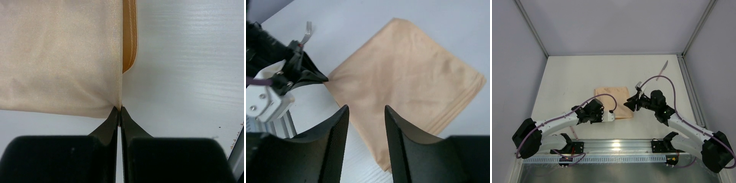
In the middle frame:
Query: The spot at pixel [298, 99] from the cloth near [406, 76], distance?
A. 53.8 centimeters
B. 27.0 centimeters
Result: B
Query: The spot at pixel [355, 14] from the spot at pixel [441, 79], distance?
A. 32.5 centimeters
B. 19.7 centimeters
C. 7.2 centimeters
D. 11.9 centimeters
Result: A
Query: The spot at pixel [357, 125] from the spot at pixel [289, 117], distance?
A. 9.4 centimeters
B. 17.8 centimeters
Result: B
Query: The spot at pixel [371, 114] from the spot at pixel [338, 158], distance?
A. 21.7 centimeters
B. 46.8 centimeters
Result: A
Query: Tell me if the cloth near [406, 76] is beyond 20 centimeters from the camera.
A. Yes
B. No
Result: A
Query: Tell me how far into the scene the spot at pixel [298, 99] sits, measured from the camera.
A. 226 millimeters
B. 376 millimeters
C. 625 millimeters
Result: B
